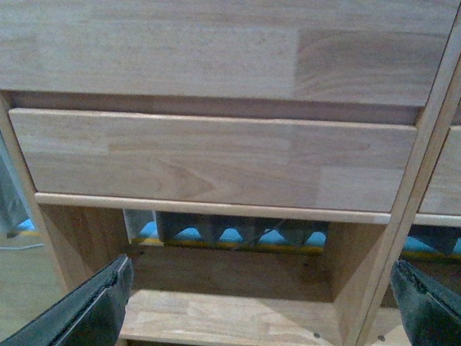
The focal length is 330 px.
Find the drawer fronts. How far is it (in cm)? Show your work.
Location: (215, 159)
Edge pixels: (23, 152), (404, 169)
Span in pixels = √((404 - 23)² + (169 - 152)²) = 381 px
Real span ≈ 50.3 cm
Distance = focal length · real span / span in pixels = 330 · 50.3 / 381 = 43.6 cm
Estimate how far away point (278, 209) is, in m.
0.45
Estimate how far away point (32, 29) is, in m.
0.36
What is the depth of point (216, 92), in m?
0.37
